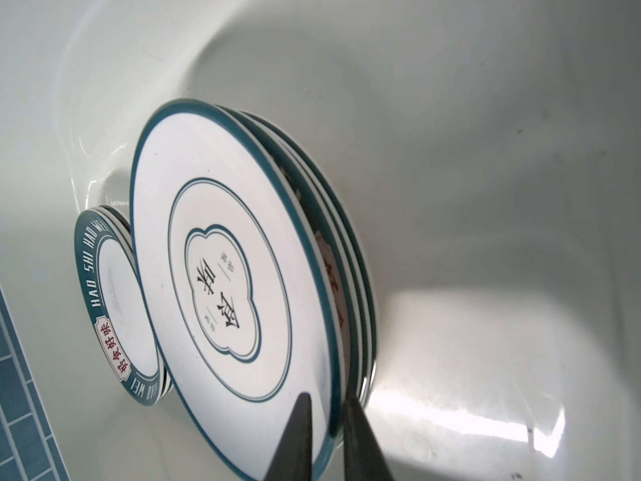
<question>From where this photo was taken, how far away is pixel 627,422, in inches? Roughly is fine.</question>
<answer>3</answer>
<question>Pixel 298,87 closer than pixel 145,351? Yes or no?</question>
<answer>Yes.</answer>
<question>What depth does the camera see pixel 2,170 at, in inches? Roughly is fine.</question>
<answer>10</answer>
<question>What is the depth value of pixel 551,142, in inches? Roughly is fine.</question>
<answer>3</answer>
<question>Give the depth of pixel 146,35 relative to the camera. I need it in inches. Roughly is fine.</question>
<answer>6</answer>
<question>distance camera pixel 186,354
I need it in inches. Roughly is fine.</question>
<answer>7</answer>
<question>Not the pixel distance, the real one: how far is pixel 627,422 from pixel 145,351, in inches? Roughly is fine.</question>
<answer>13</answer>
